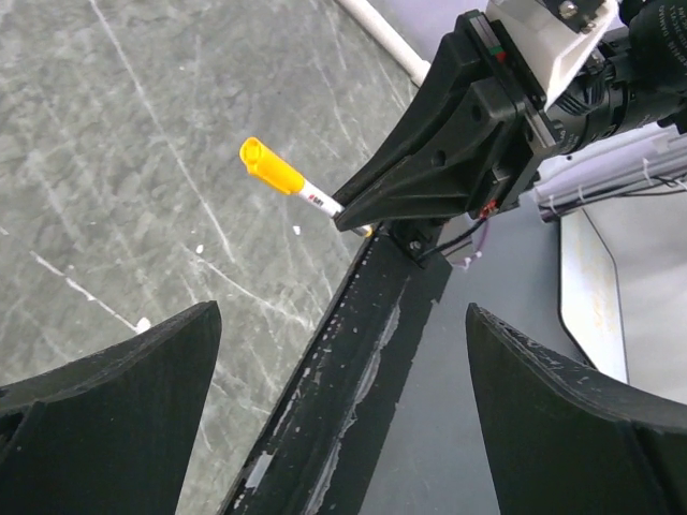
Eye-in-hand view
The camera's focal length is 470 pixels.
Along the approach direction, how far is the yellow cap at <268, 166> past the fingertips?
Still 84 millimetres.

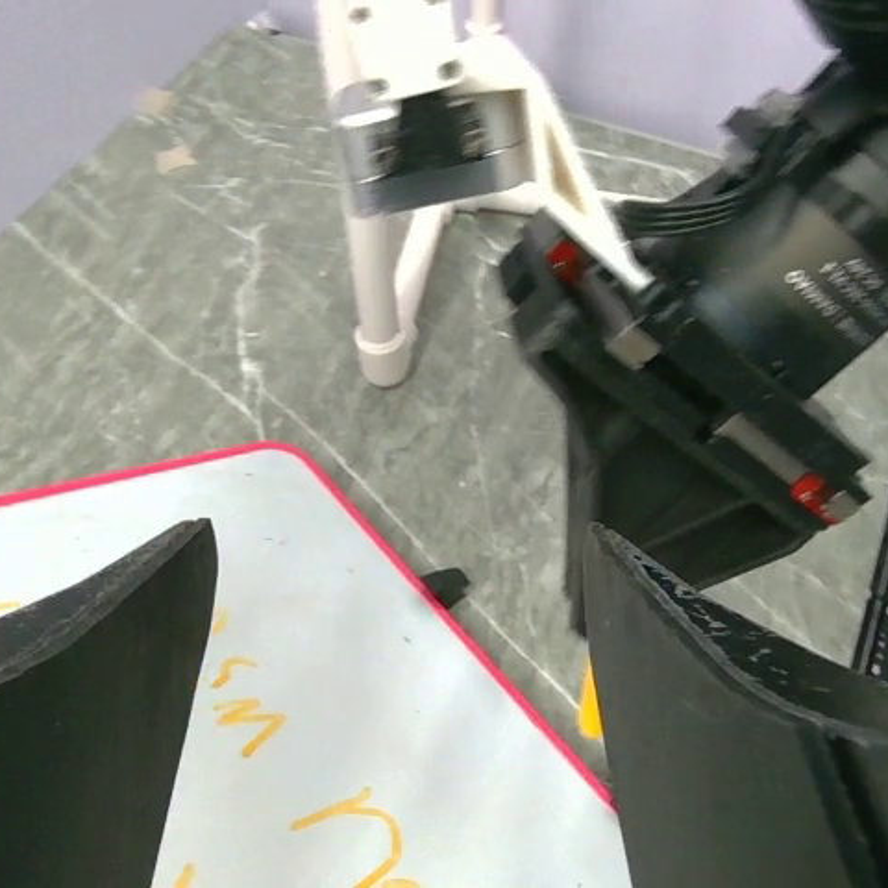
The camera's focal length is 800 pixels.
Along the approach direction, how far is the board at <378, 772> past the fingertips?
Still 32 millimetres.

